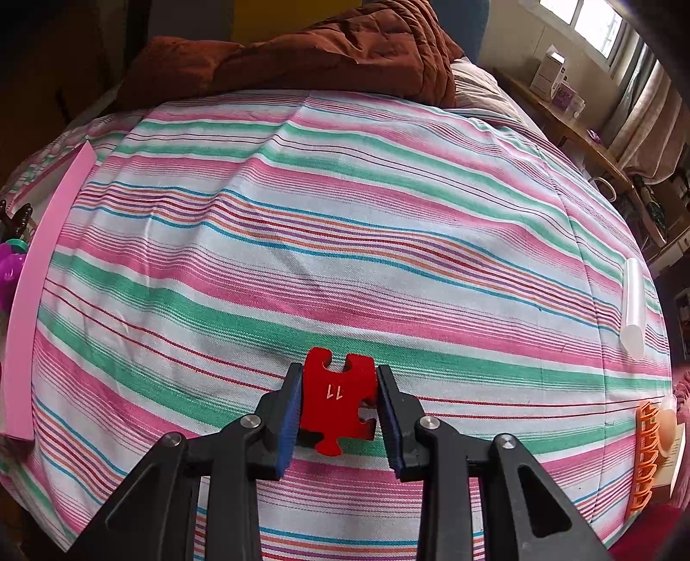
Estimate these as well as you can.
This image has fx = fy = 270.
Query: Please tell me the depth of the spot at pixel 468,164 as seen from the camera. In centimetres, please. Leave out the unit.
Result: 21
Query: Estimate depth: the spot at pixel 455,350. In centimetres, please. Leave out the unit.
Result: 13
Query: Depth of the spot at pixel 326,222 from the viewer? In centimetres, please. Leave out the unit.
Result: 16
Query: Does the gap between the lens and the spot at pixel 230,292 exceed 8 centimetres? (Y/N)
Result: Y
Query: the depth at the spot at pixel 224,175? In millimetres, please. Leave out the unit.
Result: 167
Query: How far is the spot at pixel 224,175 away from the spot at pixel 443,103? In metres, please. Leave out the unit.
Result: 0.32
